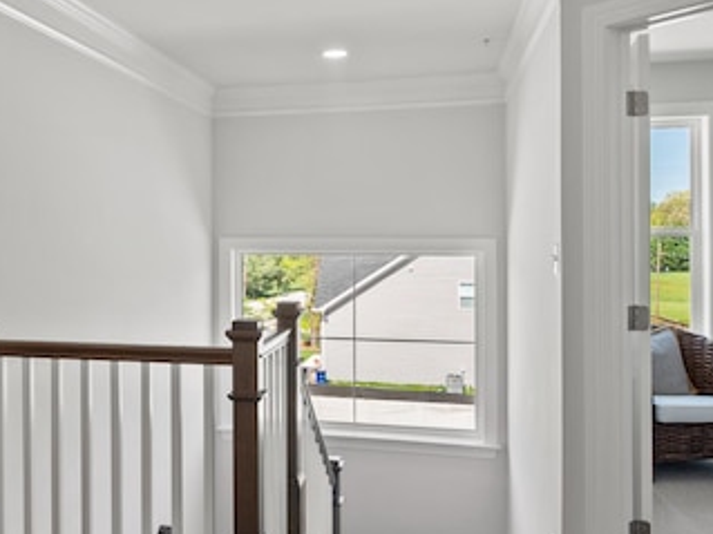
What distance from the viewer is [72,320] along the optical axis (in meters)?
3.45

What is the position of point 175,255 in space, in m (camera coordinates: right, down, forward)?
(-1.09, -0.07, 4.82)

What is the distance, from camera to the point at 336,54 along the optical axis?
461 cm

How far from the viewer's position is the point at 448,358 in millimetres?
5600

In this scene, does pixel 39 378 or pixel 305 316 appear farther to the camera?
pixel 305 316

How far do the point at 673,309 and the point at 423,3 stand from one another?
9.70ft

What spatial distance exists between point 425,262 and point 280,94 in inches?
57.8

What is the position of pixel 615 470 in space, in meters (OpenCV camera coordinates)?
(0.85, 0.69, 2.90)

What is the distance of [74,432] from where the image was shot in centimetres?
346

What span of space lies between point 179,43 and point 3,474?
2.44 meters

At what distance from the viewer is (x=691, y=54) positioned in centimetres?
546

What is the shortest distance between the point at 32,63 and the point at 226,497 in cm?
326

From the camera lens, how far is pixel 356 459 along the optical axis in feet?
18.0

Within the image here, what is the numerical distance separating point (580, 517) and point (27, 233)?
2.29m

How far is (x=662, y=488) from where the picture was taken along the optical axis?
4.66 meters

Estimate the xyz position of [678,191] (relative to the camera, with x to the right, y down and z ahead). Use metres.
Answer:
(2.00, -0.47, 5.66)

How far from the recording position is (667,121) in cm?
559

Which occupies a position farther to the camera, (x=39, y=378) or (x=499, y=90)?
(x=499, y=90)

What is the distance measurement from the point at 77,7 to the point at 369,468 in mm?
3411

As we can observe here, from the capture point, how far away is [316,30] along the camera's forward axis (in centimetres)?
410

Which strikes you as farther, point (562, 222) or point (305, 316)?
point (305, 316)
